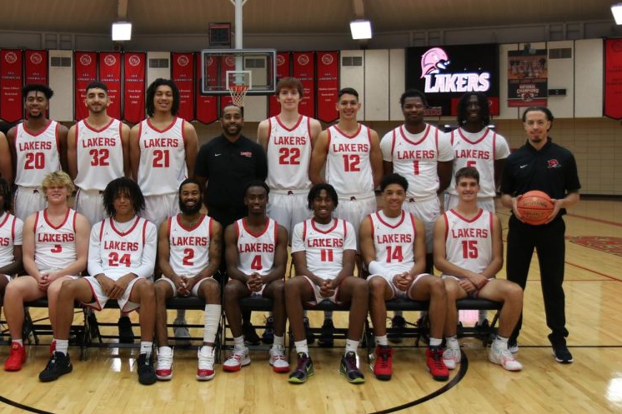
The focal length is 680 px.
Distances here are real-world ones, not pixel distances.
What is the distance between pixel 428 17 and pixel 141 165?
13.8 m

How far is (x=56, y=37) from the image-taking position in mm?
16738

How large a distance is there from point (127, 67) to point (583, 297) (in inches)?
509

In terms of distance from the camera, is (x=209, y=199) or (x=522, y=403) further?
(x=209, y=199)

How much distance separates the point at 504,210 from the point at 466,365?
11.3 metres

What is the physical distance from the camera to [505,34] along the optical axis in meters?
17.5

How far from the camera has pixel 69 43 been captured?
664 inches

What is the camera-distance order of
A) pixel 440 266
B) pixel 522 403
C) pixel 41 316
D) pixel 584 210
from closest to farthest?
pixel 522 403, pixel 440 266, pixel 41 316, pixel 584 210

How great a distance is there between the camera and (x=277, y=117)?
5.33 meters

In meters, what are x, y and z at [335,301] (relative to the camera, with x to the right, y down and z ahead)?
(0.15, 0.62, 4.63)

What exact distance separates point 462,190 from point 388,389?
1456 mm

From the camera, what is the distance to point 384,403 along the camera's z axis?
404 centimetres

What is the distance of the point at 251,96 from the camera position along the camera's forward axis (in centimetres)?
1642

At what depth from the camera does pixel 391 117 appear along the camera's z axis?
1760cm

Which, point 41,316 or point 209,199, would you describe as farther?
point 41,316

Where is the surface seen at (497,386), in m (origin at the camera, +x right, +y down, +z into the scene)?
(1.13, 1.09, 4.42)

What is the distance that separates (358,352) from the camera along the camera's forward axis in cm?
496

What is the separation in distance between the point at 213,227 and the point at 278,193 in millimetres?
709

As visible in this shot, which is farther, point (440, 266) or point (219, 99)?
point (219, 99)

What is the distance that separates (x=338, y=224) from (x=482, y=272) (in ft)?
3.43

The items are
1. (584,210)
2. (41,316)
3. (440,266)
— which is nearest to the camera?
(440,266)

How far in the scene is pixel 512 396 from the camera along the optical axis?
4228 mm

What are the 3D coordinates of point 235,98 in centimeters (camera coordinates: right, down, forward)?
(-150, -216, 1344)
